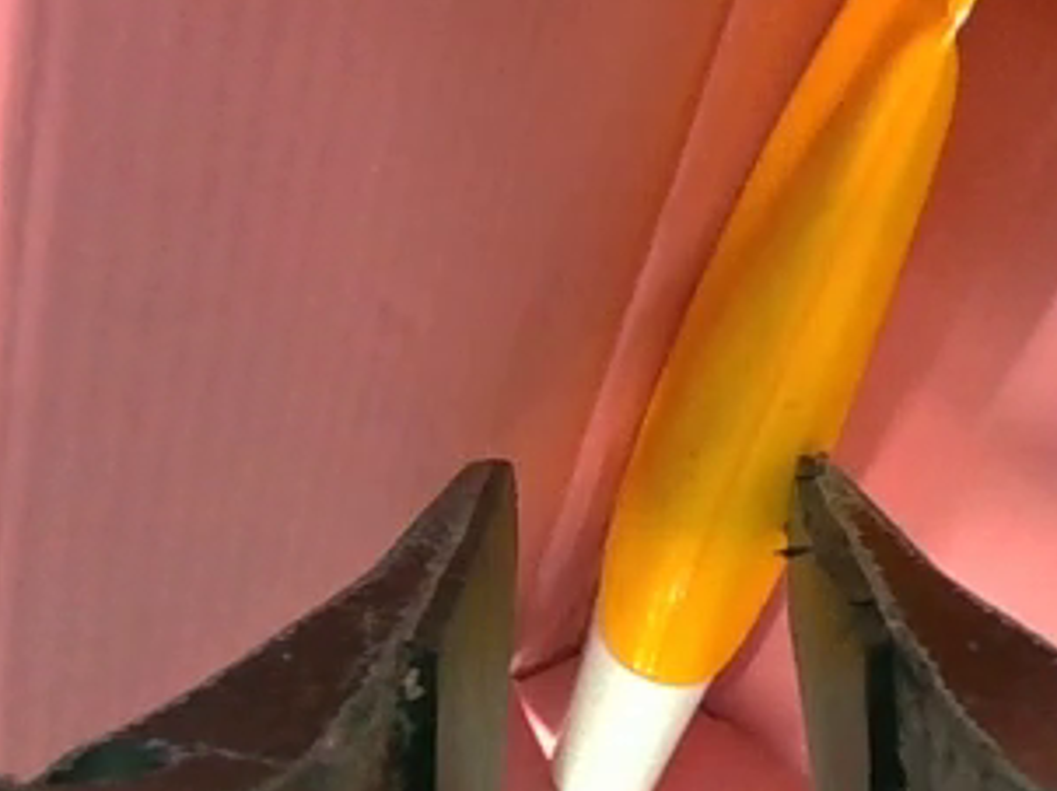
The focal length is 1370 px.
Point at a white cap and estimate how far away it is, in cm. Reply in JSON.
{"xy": [631, 736], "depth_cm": 16.6}
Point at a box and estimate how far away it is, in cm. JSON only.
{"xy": [257, 257], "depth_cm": 10.5}
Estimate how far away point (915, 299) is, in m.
0.16
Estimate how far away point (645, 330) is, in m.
0.15
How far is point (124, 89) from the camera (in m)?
0.09
